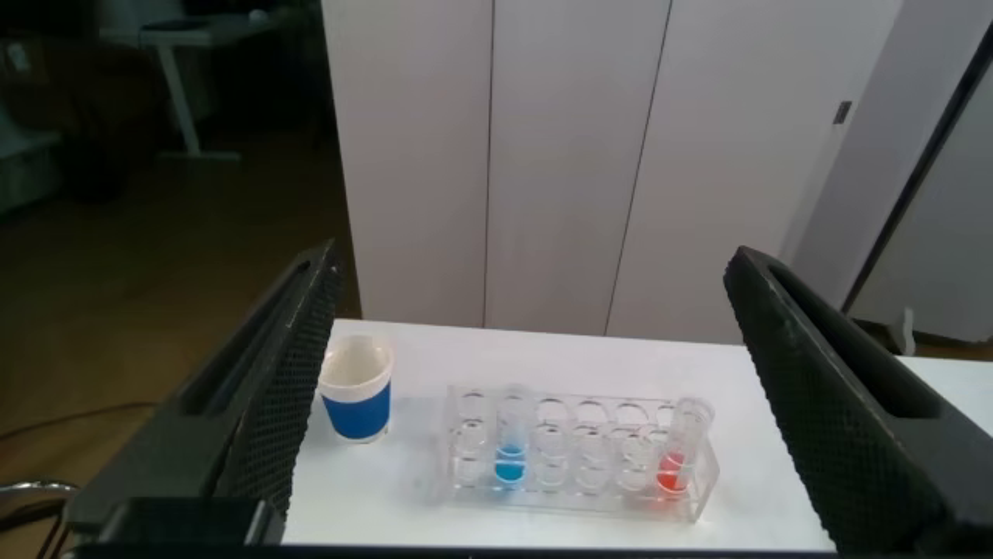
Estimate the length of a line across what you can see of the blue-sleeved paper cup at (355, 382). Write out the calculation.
True size ≈ 10.6 cm
Edge pixels: (350, 441), (359, 336)
Size in the image = √((359 - 350)² + (441 - 336)²) = 105 px
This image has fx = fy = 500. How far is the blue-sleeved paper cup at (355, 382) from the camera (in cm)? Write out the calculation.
Depth = focal length · true size / size in the image = 500 · 10.6 / 105 = 50.5 cm
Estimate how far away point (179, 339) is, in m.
1.807
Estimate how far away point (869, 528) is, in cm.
7.4
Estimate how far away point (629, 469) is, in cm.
43.9
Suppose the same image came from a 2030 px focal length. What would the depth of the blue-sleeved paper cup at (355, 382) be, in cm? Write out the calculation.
Depth = focal length · true size / size in the image = 2030 · 10.6 / 105 = 204.9 cm
